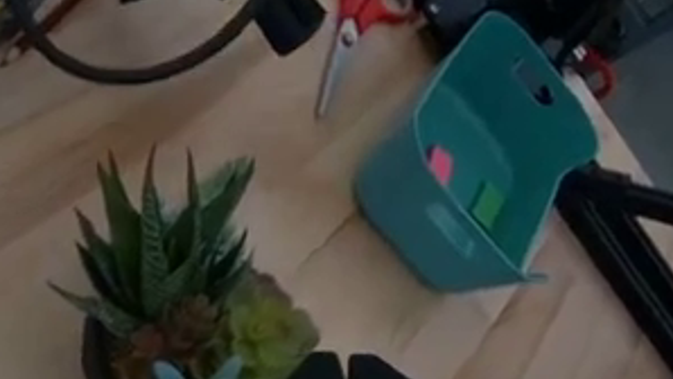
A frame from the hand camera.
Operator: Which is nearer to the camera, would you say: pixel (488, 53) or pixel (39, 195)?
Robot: pixel (39, 195)
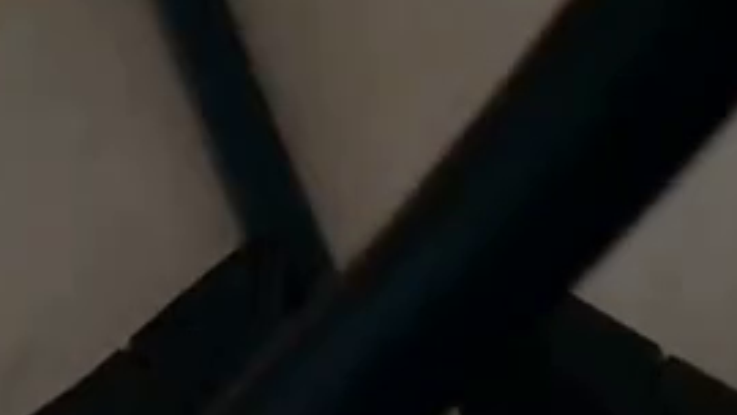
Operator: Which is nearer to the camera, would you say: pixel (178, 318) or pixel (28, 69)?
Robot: pixel (178, 318)
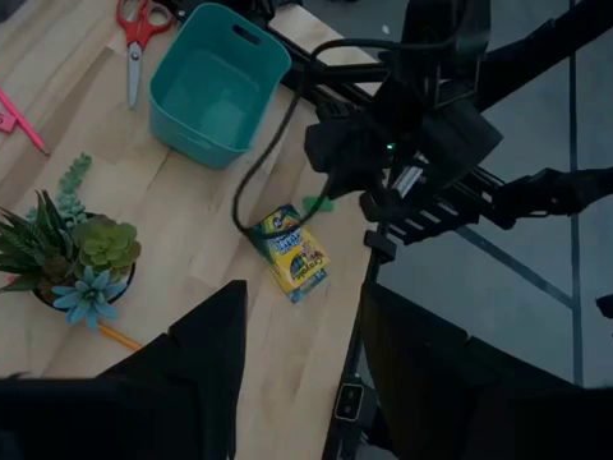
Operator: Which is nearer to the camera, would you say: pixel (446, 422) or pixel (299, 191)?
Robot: pixel (446, 422)
